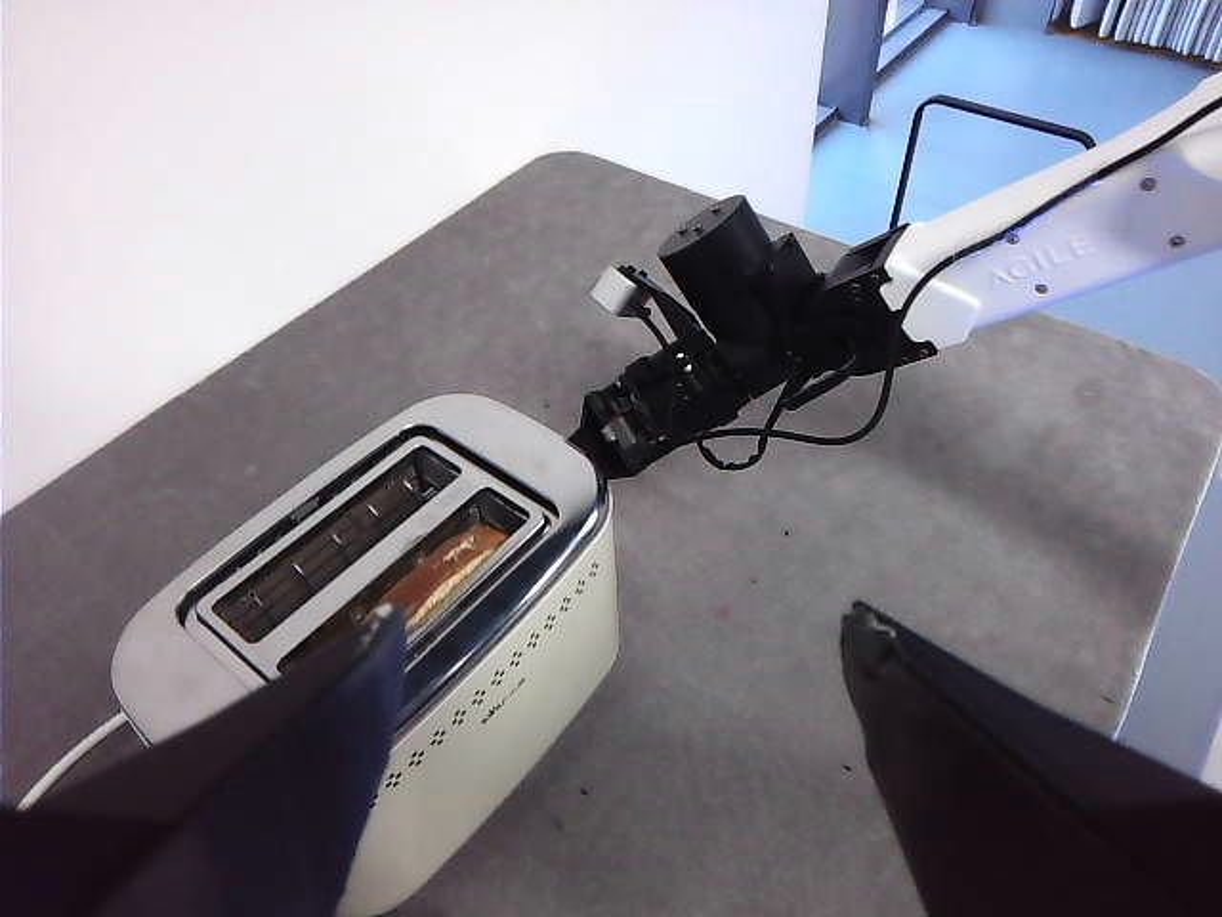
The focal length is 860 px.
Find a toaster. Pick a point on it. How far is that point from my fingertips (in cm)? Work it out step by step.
Where the fingertips would meet: at (624, 634), depth ≈ 13.3 cm
Toaster: at (464, 516), depth ≈ 47.6 cm
Ahead = object depth - fingertip depth = 47.6 - 13.3 = 34.3 cm
Right of the fingertips ≈ -8.8 cm
Down from the fingertips ≈ 0.5 cm
Straight-line distance = sqrt(ahead^2 + right^2 + down^2) = sqrt(34.3^2 + (-8.8)^2 + 0.5^2) = 35.4 cm
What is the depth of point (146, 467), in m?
0.743
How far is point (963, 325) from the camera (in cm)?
50.1
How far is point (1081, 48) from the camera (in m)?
3.018
